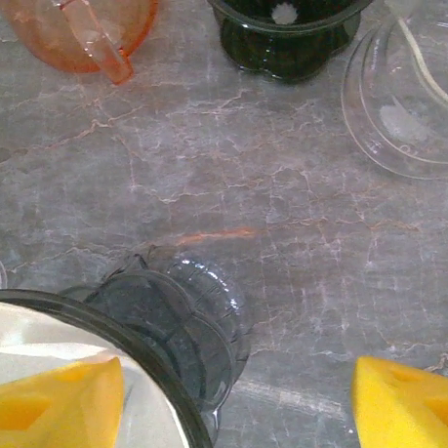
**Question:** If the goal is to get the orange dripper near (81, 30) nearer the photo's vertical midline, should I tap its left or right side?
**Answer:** left

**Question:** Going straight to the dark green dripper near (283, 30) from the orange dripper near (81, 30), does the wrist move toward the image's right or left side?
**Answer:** right

